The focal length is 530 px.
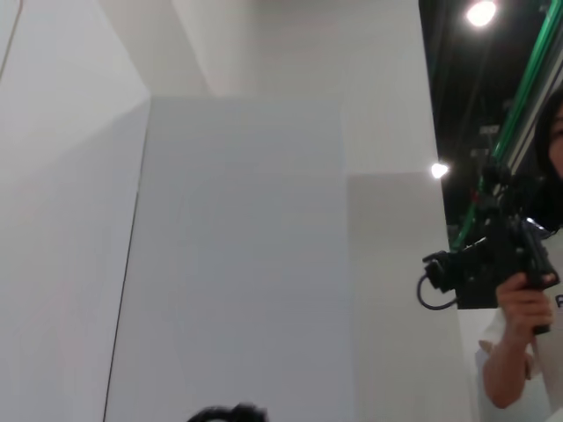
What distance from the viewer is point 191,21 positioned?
5.020ft

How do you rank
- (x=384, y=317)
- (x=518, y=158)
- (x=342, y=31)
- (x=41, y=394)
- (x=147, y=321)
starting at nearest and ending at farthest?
(x=41, y=394) < (x=147, y=321) < (x=384, y=317) < (x=342, y=31) < (x=518, y=158)

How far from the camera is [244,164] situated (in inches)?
41.00

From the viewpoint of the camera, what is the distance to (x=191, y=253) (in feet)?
3.158

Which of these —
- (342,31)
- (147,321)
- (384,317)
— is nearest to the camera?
(147,321)

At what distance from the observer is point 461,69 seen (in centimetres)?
417.2

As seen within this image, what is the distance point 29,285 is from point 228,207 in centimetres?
40.5

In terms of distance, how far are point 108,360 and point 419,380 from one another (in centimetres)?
109.8

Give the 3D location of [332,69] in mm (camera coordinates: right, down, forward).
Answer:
(245, -629, 2335)

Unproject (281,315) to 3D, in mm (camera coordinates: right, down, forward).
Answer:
(11, 170, 897)

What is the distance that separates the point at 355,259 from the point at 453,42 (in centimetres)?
268.5

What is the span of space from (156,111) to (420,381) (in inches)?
45.03

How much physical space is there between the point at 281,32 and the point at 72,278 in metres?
1.949

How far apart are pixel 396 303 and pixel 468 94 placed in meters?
3.144

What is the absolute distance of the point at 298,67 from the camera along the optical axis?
7.739ft

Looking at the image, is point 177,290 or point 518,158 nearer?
point 177,290

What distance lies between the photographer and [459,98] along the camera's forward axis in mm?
4453

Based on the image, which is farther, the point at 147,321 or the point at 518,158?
the point at 518,158

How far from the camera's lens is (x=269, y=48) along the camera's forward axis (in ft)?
7.949

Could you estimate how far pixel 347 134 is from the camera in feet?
7.065

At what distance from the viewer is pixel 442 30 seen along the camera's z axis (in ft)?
12.603

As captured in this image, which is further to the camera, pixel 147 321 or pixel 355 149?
pixel 355 149

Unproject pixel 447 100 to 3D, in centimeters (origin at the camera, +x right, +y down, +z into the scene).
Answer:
(143.1, -94.5, 450.1)
